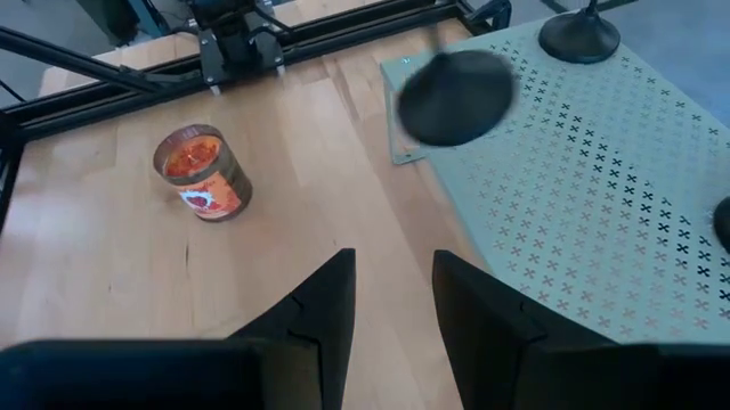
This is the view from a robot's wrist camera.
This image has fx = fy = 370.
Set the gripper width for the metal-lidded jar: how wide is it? 7.1cm
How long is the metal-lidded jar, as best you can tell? 11.2cm
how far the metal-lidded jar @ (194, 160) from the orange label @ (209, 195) 4.0cm
